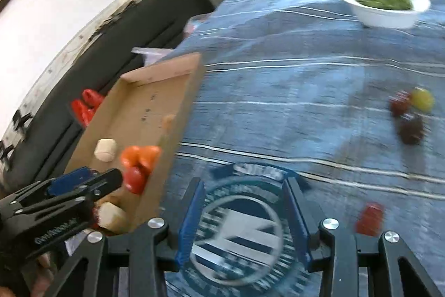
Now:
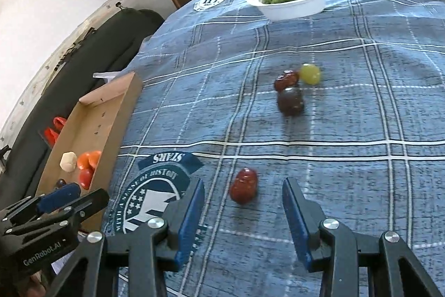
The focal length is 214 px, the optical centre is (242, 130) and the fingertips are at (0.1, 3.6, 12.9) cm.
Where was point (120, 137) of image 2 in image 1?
[181, 131]
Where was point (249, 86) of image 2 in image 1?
[357, 98]
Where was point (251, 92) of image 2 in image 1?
[361, 106]
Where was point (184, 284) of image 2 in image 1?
out of view
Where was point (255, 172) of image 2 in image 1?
[381, 207]
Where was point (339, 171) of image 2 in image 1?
out of view
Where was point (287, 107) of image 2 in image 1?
[407, 134]
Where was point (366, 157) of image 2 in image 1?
out of view
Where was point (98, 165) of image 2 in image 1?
[155, 168]
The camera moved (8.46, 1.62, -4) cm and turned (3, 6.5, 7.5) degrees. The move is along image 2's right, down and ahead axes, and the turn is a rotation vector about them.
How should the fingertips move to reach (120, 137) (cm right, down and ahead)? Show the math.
Match in image 1: (181, 131)
Lens distortion: too large to triangulate
Depth: about 29.6 cm
Right of the camera: about -19.0 cm
Down from the camera: about 1.2 cm
Offset = (right, down, depth) - fingertips = (-19.0, 1.2, 29.6) - (0.1, 3.6, 12.9) = (-19.1, -2.4, 16.7) cm
Between the fingers? no
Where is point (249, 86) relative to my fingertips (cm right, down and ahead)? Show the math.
Match in image 1: (357, 98)
Lens distortion: too large to triangulate
Depth: about 25.4 cm
Right of the camera = (x - centre x) * depth / focal length = (249 - 242) * 25.4 / 214 = 0.8 cm
Down from the camera = (y - centre y) * depth / focal length = (86 - 130) * 25.4 / 214 = -5.2 cm
Offset = (right, down, depth) - fingertips = (0.8, -5.2, 25.4) - (0.1, 3.6, 12.9) = (0.7, -8.8, 12.5) cm
Between the fingers? no
